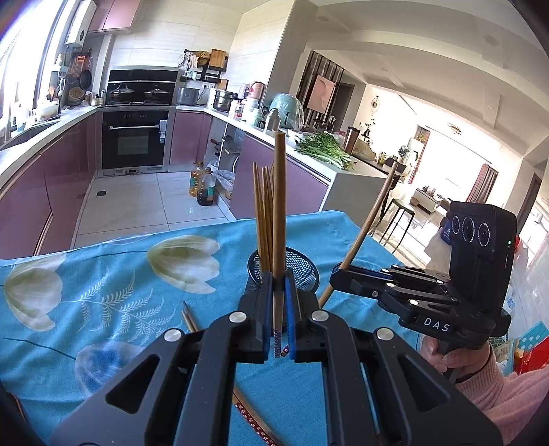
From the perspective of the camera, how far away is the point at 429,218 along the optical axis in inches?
147.46

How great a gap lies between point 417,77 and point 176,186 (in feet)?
13.39

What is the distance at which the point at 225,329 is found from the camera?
0.233 ft

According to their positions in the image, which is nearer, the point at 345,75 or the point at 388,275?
the point at 388,275

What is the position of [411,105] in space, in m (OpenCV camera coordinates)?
(3.472, -2.996, 4.003)

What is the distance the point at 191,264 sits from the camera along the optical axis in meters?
0.33

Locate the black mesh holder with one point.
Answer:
(304,269)

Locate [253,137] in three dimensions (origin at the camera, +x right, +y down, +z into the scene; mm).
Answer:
(-156, -550, 1302)

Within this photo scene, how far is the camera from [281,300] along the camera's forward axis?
0.378 feet

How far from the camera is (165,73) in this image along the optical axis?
1.78m

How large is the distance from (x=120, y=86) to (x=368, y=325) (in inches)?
108.90

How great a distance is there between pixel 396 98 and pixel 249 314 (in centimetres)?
591.1

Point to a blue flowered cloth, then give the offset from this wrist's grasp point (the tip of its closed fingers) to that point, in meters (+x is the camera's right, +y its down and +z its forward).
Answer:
(103, 274), offset (-0.262, 0.044, 0.101)

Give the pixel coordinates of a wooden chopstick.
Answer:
(280, 220)

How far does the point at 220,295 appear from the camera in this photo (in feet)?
0.98

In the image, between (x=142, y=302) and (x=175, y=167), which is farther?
(x=175, y=167)

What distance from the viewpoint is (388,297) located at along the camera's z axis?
13.4 cm

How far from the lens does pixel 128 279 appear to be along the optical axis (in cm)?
25.1

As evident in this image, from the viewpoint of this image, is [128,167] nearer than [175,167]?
Yes

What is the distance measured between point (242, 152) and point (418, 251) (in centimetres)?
294.6
